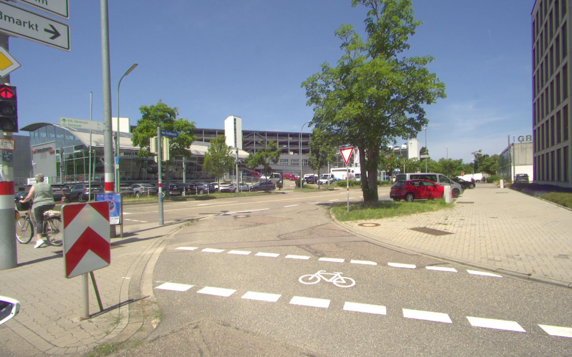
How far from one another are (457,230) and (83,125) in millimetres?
11086

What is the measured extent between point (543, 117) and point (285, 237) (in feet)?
141

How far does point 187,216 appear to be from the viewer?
13.7 metres

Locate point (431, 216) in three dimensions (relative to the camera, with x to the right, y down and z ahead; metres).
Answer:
(5.75, 1.47, 11.84)

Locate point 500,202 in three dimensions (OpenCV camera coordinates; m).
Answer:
(12.52, 1.31, 17.48)

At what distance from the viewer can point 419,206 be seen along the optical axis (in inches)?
568

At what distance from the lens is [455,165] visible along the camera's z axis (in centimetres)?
6989

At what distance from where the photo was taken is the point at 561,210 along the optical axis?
12454mm

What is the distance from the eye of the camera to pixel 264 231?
31.6 ft

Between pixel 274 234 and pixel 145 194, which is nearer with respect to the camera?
pixel 274 234

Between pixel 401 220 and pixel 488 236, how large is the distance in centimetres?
338

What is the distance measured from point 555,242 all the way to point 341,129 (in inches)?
439

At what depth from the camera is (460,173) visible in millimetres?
67850

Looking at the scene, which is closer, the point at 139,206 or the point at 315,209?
the point at 315,209

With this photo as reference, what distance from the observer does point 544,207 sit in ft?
45.0

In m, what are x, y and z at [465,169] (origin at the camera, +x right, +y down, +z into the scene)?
(41.22, -1.99, 69.09)

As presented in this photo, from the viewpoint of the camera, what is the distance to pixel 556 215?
10862mm

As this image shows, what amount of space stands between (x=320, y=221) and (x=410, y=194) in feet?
32.5

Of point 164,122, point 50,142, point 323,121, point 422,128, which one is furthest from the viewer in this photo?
point 50,142

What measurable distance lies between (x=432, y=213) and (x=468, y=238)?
17.4ft

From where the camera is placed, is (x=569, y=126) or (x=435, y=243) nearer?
(x=435, y=243)

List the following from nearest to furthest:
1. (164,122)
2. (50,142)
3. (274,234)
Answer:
(274,234) < (164,122) < (50,142)

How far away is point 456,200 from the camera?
20.7 meters
